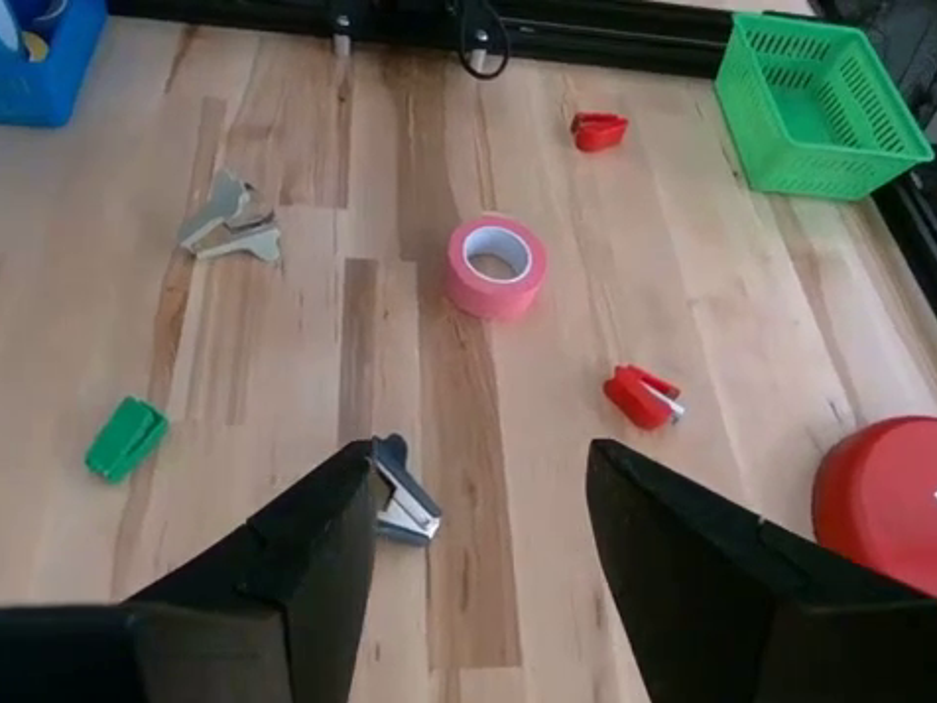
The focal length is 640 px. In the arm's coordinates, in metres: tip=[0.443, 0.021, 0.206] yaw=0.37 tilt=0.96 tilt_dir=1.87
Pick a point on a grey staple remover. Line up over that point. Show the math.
Grey staple remover: at (404, 503)
Going straight down, the gripper lands at: (405, 663)
Gap right in the image ~ -0.003 m
Gap up in the image ~ 0.068 m
Image right, in the arm's axes = (cos(yaw), sin(yaw)) = (cos(0.37), sin(0.37)) = (0.932, 0.362)
Image up, in the arm's axes = (-sin(yaw), cos(yaw)) = (-0.362, 0.932)
Move = gap right * image right + gap up * image up = -0.003 * (0.932, 0.362) + 0.068 * (-0.362, 0.932) = (-0.027, 0.062) m
New position = tip + move = (0.443, 0.021) + (-0.027, 0.062) = (0.416, 0.083) m
Distance to move = sqrt((-0.027)**2 + 0.062**2) = 0.068 m
Lined up already (within 0.02 m)? 0.068 >= 0.02, so no
